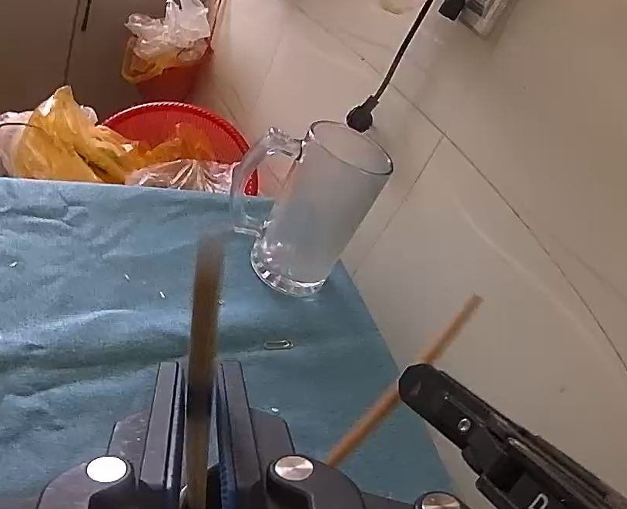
Does the spot at x=147, y=158 appear closer to the camera than the spot at x=115, y=71 in this picture? Answer in JSON.
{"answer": true}

For this image, determine the depth of the spot at x=444, y=306. Use cm. Answer in JSON.
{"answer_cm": 55.2}

Depth reading at the spot at x=534, y=95 in cm? Answer in JSON.
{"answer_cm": 44.3}

how far away is the spot at x=558, y=141 from the camera in this shot
Use cm. Answer in JSON.
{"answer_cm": 42.6}

Camera distance of the spot at x=480, y=9 in cm? Answer in JSON.
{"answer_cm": 47.3}

Quick one: depth of the spot at x=516, y=241 in cm? Answer in JSON.
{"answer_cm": 47.3}

What's the distance between the spot at x=534, y=95 and the spot at x=115, y=71 in cm? Answer in JSON.
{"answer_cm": 117.5}

